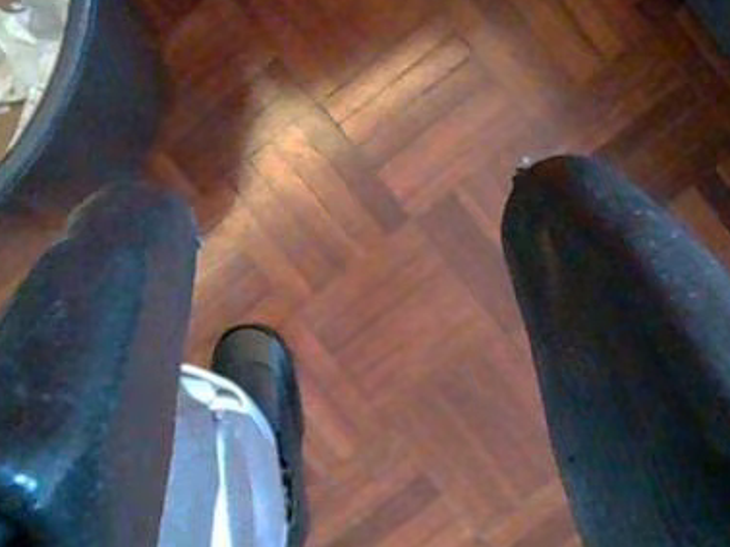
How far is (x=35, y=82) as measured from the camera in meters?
0.48

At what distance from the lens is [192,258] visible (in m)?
0.10

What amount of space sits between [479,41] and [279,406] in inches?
13.21

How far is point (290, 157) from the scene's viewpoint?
2.092 feet

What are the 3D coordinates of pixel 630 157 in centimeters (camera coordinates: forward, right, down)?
(63.7, 21.6, -9.5)

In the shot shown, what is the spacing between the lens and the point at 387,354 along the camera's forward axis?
0.64 meters

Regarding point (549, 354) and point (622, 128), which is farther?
point (622, 128)

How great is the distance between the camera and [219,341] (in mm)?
641

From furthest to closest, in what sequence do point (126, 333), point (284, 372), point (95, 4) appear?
point (284, 372) > point (95, 4) > point (126, 333)

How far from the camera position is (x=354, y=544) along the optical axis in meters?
0.65

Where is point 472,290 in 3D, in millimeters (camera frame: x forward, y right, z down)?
(641, 87, 15)

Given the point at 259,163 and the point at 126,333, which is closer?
the point at 126,333

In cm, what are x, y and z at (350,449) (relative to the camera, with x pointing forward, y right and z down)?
(64.6, -1.4, 14.8)

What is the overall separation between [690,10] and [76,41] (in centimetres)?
49.4

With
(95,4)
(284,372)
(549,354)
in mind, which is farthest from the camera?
(284,372)

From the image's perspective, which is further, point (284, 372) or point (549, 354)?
point (284, 372)

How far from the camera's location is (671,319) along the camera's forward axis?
0.213 ft

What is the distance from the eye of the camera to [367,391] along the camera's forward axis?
0.64m

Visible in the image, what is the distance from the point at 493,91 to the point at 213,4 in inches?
9.43

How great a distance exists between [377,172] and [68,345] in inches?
22.99

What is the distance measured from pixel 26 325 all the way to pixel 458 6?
618 millimetres

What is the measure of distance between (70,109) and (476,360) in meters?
0.39

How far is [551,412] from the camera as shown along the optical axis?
0.09 meters
